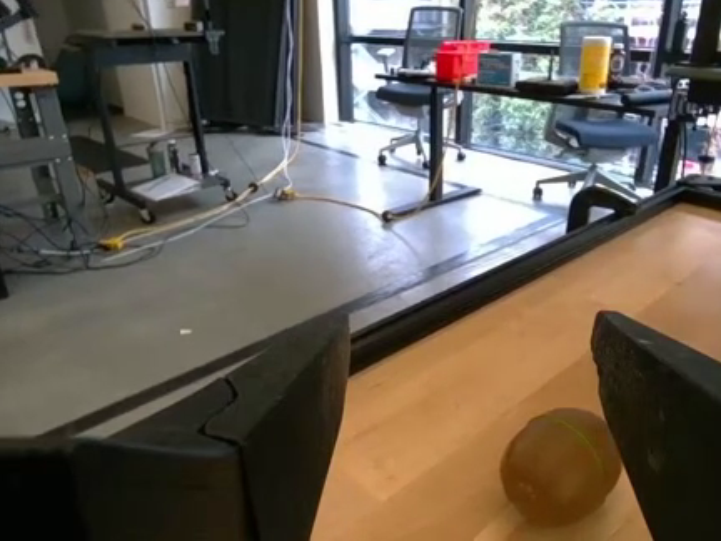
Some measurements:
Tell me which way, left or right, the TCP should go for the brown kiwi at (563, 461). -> Right, judging by the image.
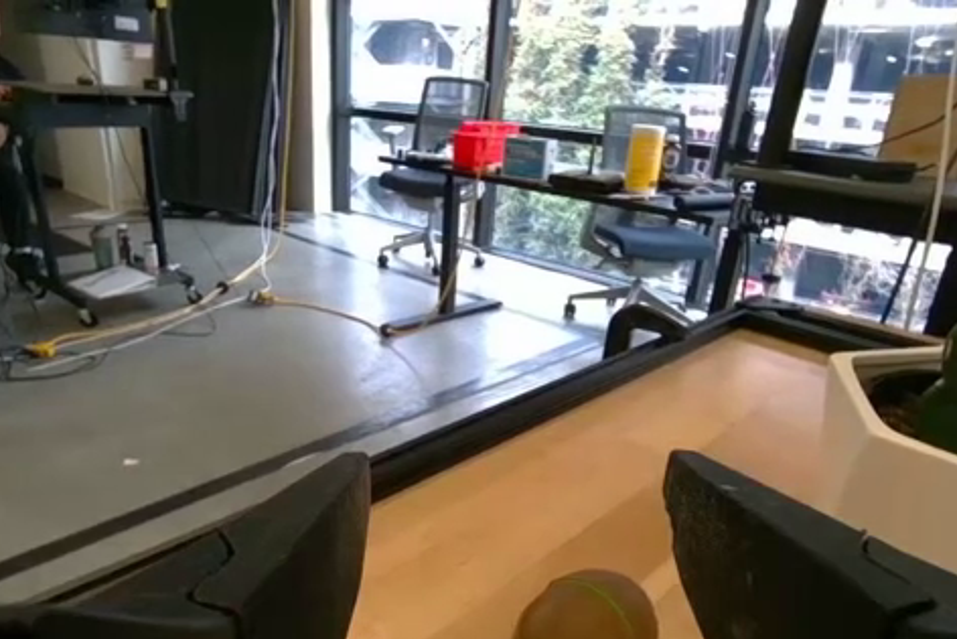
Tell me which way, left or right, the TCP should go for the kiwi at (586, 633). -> Right, judging by the image.
